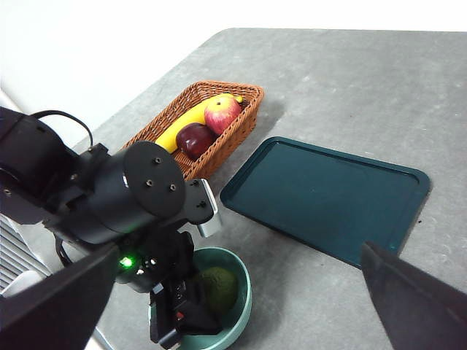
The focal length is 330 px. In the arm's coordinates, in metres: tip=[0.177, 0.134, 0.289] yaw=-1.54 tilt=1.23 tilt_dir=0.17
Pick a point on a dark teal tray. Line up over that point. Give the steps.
Dark teal tray: pixel (328, 197)
Where the gripper would land: below the image
Gap right in the image ~ 0.040 m
Gap up in the image ~ 0.252 m
Image right, in the arm's axes = (cos(yaw), sin(yaw)) = (cos(-1.54), sin(-1.54)) = (0.031, -1.000)
Image up, in the arm's axes = (-sin(yaw), cos(yaw)) = (1.000, 0.031)
Move = gap right * image right + gap up * image up = 0.040 * (0.031, -1.000) + 0.252 * (1.000, 0.031) = (0.253, -0.032) m
Goal = tip + move = (0.177, 0.134) + (0.253, -0.032) = (0.430, 0.102) m
Length of the move = sqrt(0.253**2 + (-0.032)**2) = 0.255 m
Lined up already (within 0.02 m)? 0.255 >= 0.02, so no
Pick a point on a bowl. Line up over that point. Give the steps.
Bowl: pixel (245, 294)
Where the gripper would land: below the image
Gap right in the image ~ -0.078 m
Gap up in the image ~ 0.115 m
Image right, in the arm's axes = (cos(yaw), sin(yaw)) = (cos(-1.54), sin(-1.54)) = (0.031, -1.000)
Image up, in the arm's axes = (-sin(yaw), cos(yaw)) = (1.000, 0.031)
Move = gap right * image right + gap up * image up = -0.078 * (0.031, -1.000) + 0.115 * (1.000, 0.031) = (0.113, 0.082) m
Goal = tip + move = (0.177, 0.134) + (0.113, 0.082) = (0.290, 0.216) m
Length of the move = sqrt(0.113**2 + 0.082**2) = 0.140 m
Lined up already (within 0.02 m)? 0.140 >= 0.02, so no
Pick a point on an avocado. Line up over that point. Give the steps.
Avocado: pixel (218, 286)
Where the gripper would land: below the image
Gap right in the image ~ -0.101 m
Gap up in the image ~ 0.117 m
Image right, in the arm's axes = (cos(yaw), sin(yaw)) = (cos(-1.54), sin(-1.54)) = (0.031, -1.000)
Image up, in the arm's axes = (-sin(yaw), cos(yaw)) = (1.000, 0.031)
Move = gap right * image right + gap up * image up = -0.101 * (0.031, -1.000) + 0.117 * (1.000, 0.031) = (0.114, 0.105) m
Goal = tip + move = (0.177, 0.134) + (0.114, 0.105) = (0.291, 0.239) m
Length of the move = sqrt(0.114**2 + 0.105**2) = 0.155 m
Lined up already (within 0.02 m)? 0.155 >= 0.02, so no
